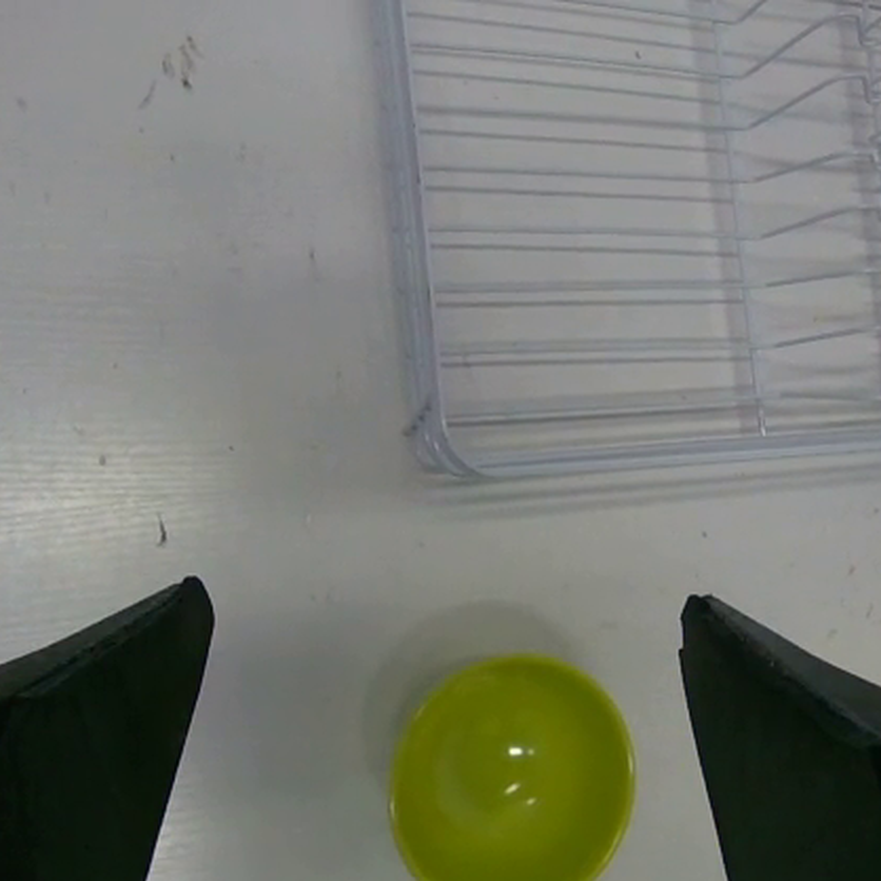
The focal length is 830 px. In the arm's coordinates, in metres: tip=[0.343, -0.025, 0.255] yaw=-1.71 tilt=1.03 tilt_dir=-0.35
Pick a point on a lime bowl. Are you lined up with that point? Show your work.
Lime bowl: at (513, 759)
Going straight down, the gripper lands at: (287, 606)
Gap right in the image ~ 0.105 m
Gap up in the image ~ -0.071 m
Image right, in the arm's axes = (cos(yaw), sin(yaw)) = (cos(-1.71), sin(-1.71)) = (-0.139, -0.990)
Image up, in the arm's axes = (-sin(yaw), cos(yaw)) = (0.990, -0.139)
Move = gap right * image right + gap up * image up = 0.105 * (-0.139, -0.990) + (-0.071) * (0.990, -0.139) = (-0.085, -0.094) m
Goal = tip + move = (0.343, -0.025) + (-0.085, -0.094) = (0.258, -0.119) m
Length of the move = sqrt((-0.085)**2 + (-0.094)**2) = 0.127 m
Lined up (within 0.02 m)? 0.127 >= 0.02, so no
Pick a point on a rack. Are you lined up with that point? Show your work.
Rack: at (705, 230)
Going straight down, the gripper lands at: (287, 606)
Gap right in the image ~ 0.222 m
Gap up in the image ~ 0.214 m
Image right, in the arm's axes = (cos(yaw), sin(yaw)) = (cos(-1.71), sin(-1.71)) = (-0.139, -0.990)
Image up, in the arm's axes = (-sin(yaw), cos(yaw)) = (0.990, -0.139)
Move = gap right * image right + gap up * image up = 0.222 * (-0.139, -0.990) + 0.214 * (0.990, -0.139) = (0.181, -0.250) m
Goal = tip + move = (0.343, -0.025) + (0.181, -0.250) = (0.524, -0.275) m
Length of the move = sqrt(0.181**2 + (-0.250)**2) = 0.309 m
Lined up (within 0.02 m)? 0.309 >= 0.02, so no
